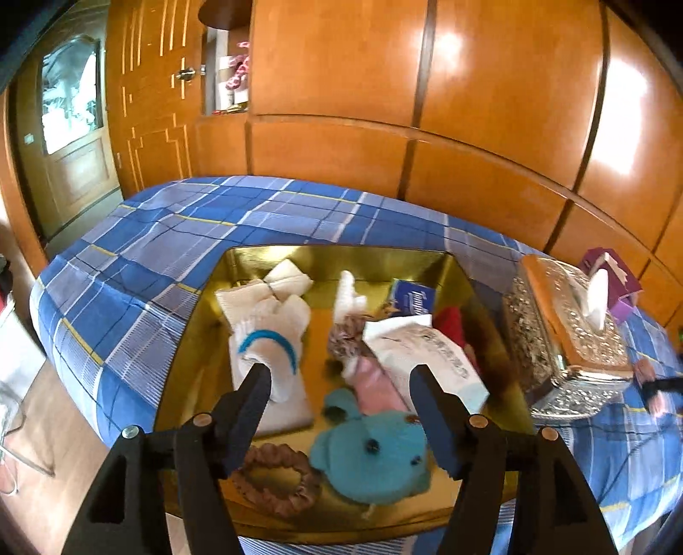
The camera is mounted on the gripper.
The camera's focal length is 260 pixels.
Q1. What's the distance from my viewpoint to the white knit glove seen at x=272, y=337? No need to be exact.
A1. Roughly 17 cm.

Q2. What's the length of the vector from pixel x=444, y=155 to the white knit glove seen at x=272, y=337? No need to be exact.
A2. Straight line: 49 cm.

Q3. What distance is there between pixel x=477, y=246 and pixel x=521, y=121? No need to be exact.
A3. Somewhere around 29 cm.

